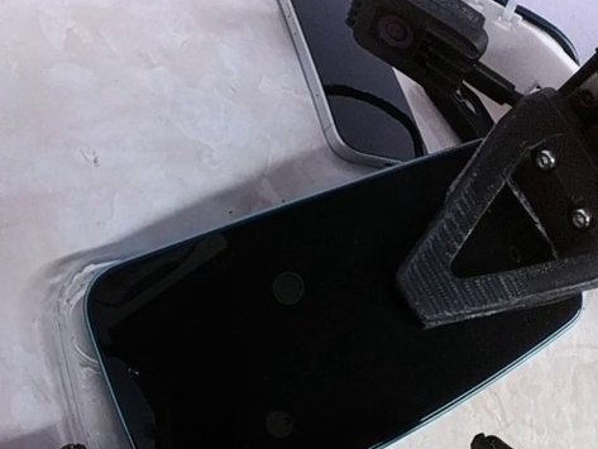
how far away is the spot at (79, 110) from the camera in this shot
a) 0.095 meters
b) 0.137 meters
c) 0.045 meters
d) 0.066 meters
b)

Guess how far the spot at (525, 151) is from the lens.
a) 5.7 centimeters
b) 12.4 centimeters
b)

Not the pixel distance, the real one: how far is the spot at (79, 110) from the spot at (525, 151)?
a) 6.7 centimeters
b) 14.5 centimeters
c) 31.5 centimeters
b)

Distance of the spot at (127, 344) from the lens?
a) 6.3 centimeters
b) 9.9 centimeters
b)

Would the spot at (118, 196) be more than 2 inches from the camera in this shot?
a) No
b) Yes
b)

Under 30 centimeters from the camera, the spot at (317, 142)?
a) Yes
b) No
a)

